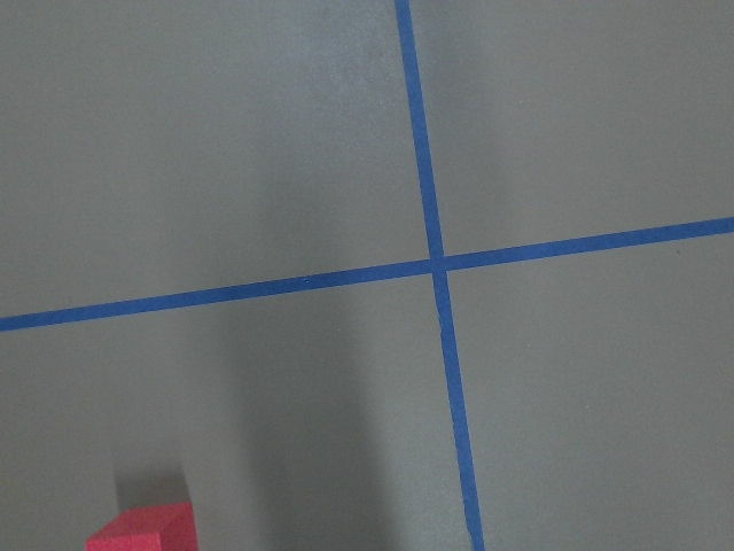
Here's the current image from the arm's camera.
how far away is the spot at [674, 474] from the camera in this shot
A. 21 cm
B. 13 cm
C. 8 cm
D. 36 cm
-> D
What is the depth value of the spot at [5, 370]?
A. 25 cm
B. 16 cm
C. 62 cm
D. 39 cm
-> D
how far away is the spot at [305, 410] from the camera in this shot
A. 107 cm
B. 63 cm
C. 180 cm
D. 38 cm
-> D
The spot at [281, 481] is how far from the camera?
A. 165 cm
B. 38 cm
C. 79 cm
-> B
